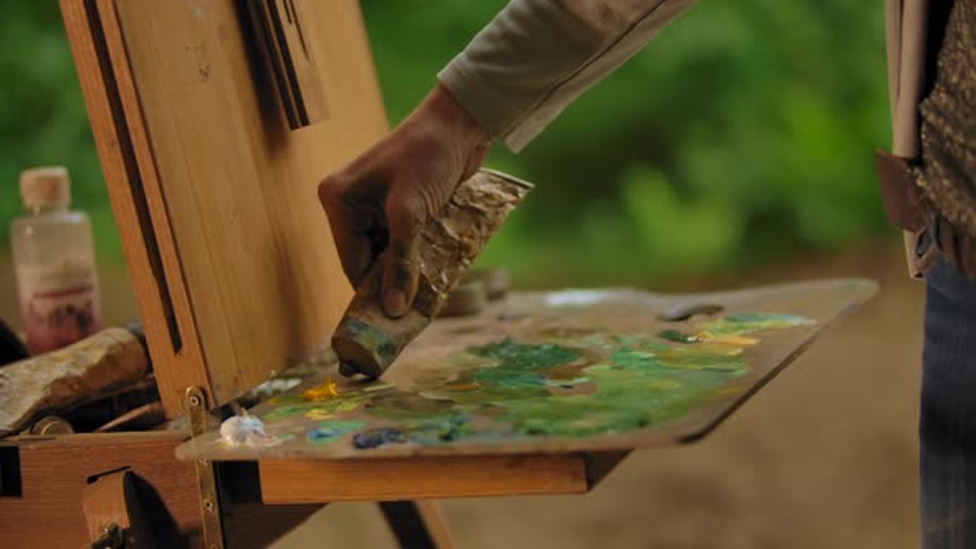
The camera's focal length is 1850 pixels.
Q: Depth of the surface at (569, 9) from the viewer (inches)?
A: 40.2 in
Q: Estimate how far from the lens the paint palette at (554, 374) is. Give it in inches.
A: 40.1 in
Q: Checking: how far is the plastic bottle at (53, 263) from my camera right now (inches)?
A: 46.4 in
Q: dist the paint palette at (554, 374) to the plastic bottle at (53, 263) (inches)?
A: 14.0 in
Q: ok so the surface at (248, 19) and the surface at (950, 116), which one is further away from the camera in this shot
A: The surface at (248, 19)
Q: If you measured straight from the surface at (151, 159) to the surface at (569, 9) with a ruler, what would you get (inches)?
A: 9.6 in
